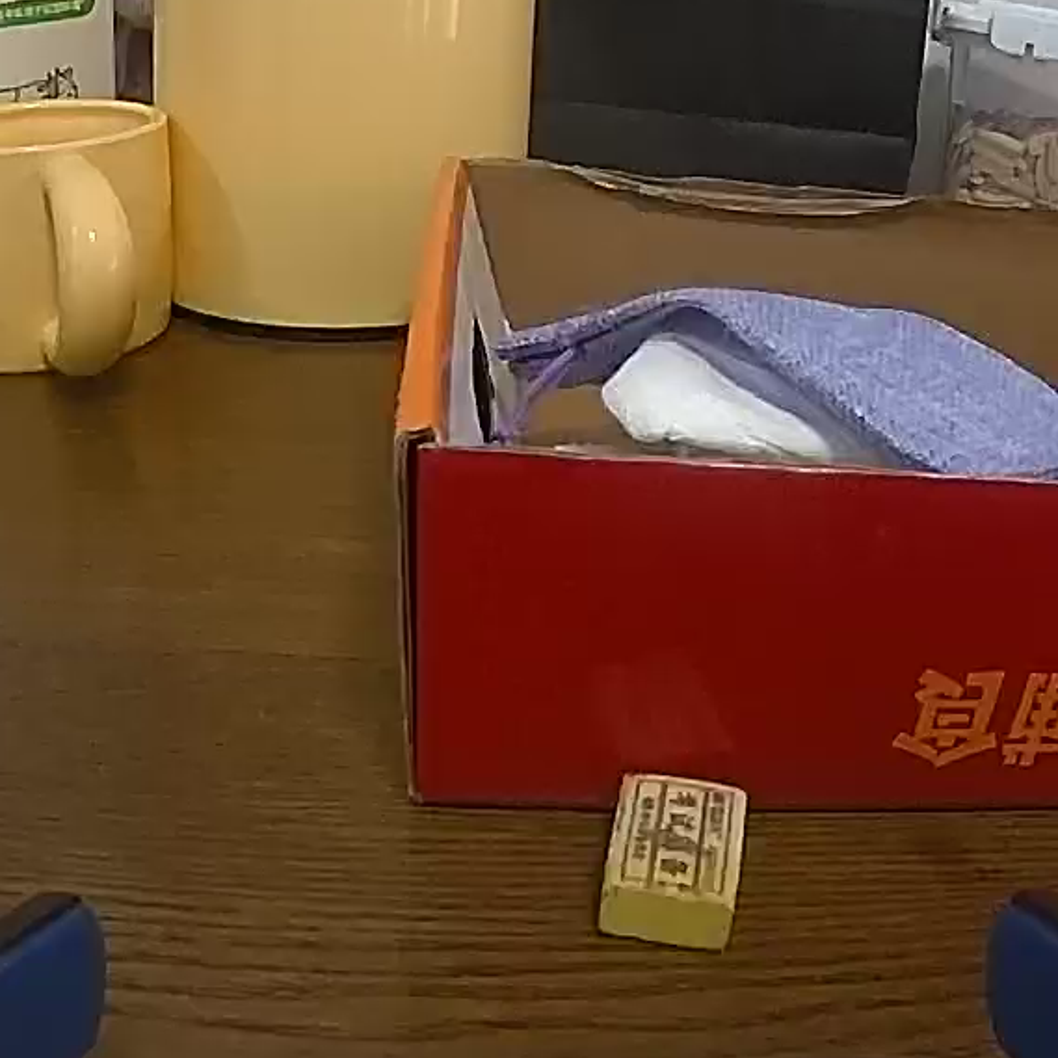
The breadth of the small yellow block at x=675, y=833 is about 21 mm.
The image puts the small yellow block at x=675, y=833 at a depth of 226 mm.
